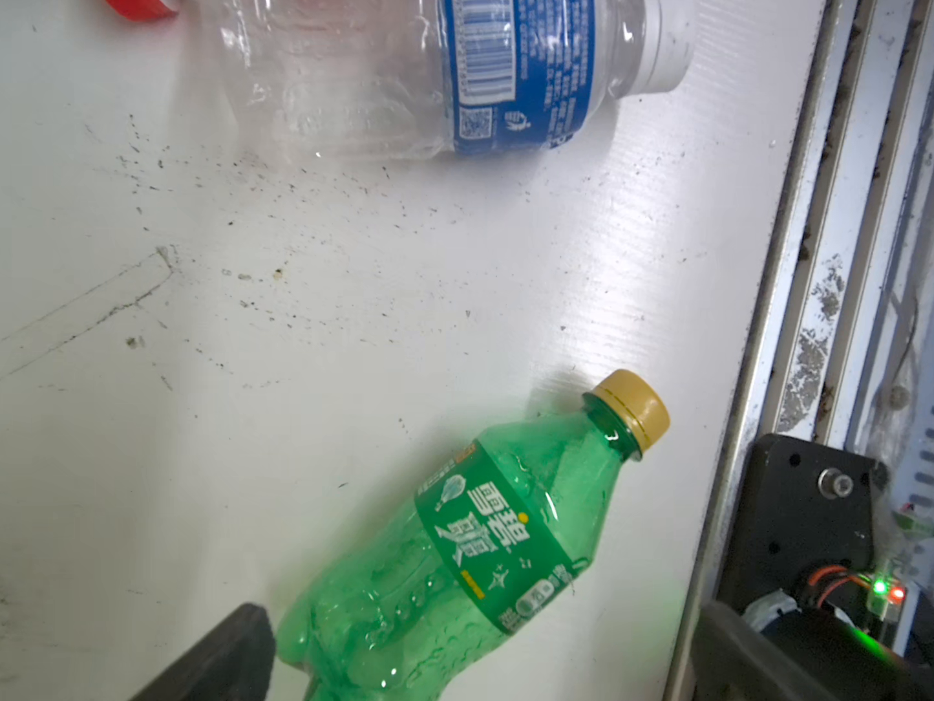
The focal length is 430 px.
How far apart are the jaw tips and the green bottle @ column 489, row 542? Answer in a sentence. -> The gap between the jaw tips and the green bottle @ column 489, row 542 is about 4.1 cm.
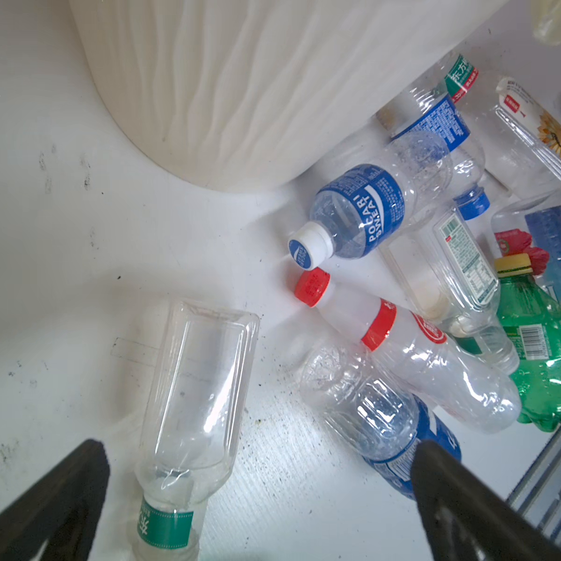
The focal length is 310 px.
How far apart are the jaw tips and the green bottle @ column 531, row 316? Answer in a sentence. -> The gap between the jaw tips and the green bottle @ column 531, row 316 is about 33.1 cm.
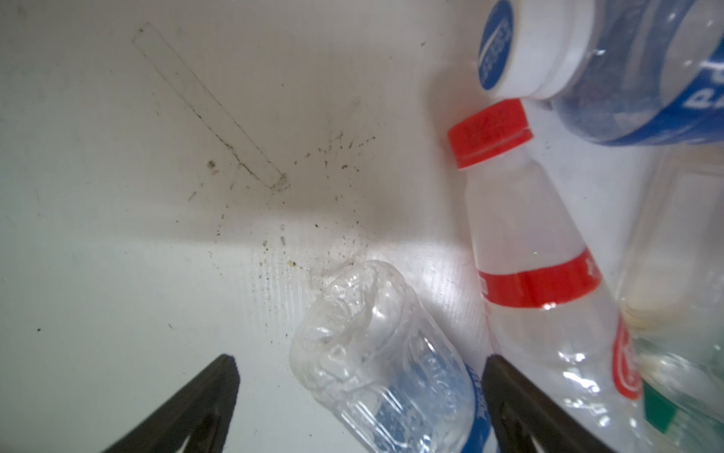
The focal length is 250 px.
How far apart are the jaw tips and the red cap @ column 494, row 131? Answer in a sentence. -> The gap between the jaw tips and the red cap @ column 494, row 131 is about 9.7 cm.
